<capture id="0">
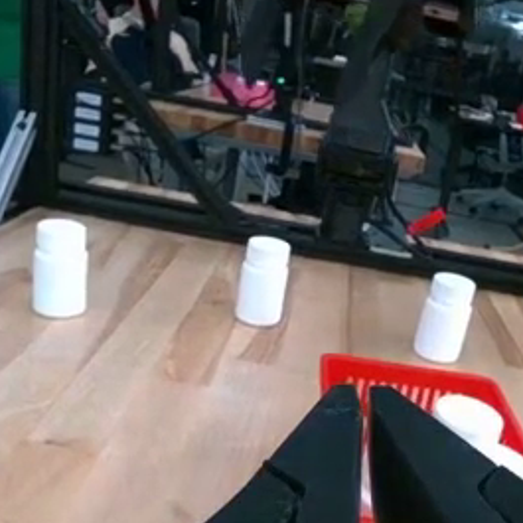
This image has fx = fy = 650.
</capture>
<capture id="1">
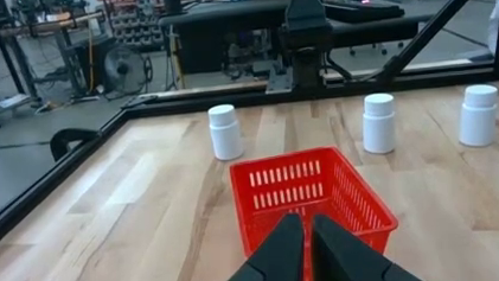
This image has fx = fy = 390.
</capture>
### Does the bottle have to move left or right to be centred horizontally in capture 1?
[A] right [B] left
B

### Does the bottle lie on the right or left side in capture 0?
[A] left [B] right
A

